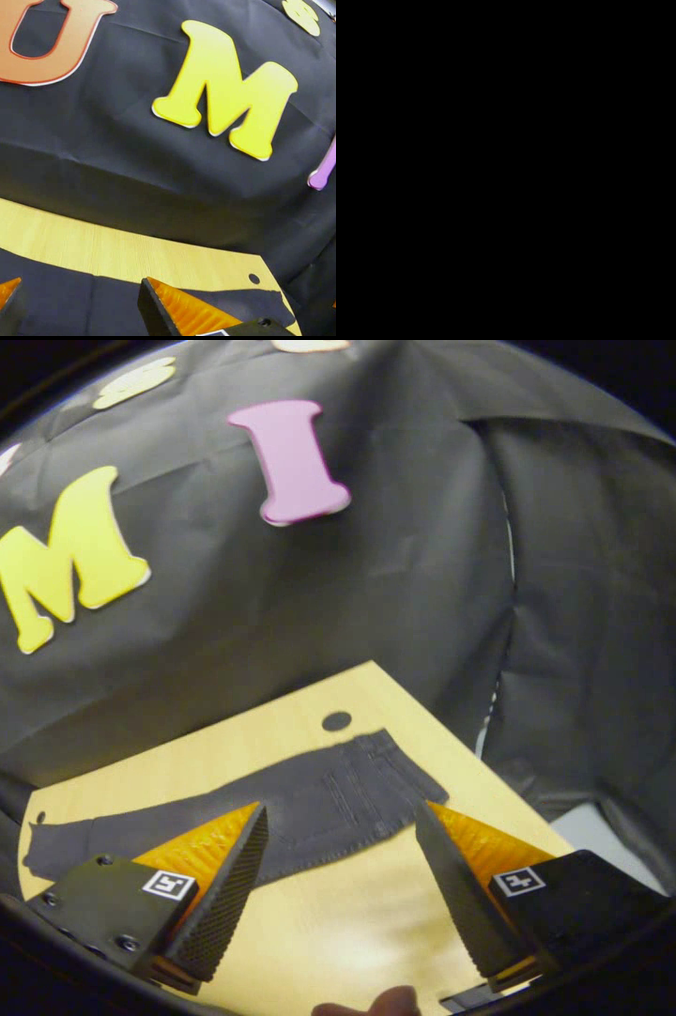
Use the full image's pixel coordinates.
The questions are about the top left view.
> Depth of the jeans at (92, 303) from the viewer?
Approximately 36.4 cm
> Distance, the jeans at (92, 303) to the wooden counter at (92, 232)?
Approximately 25.3 cm
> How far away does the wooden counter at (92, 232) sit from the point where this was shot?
Approximately 58.2 cm
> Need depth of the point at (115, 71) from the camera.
Approximately 47.3 cm
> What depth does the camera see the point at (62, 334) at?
Approximately 26.7 cm
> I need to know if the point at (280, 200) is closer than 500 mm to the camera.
No
